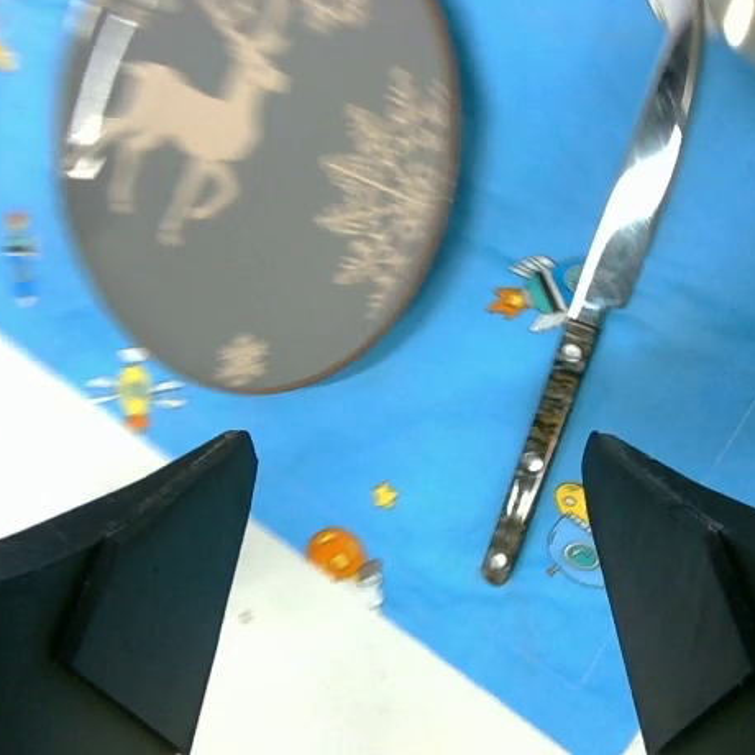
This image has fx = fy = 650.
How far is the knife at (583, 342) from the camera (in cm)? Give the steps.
Actual size ≈ 22.1 cm
Edge pixels: (495, 584), (703, 19)
Size in pixels = sqrt((703 - 495)^2 + (584 - 19)^2) = 602 px
Depth = focal length * actual size / size in pixels = 650 * 22.1 / 602 = 23.9 cm
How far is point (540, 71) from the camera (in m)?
0.232
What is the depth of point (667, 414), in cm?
23.2
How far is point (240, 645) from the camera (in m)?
0.346
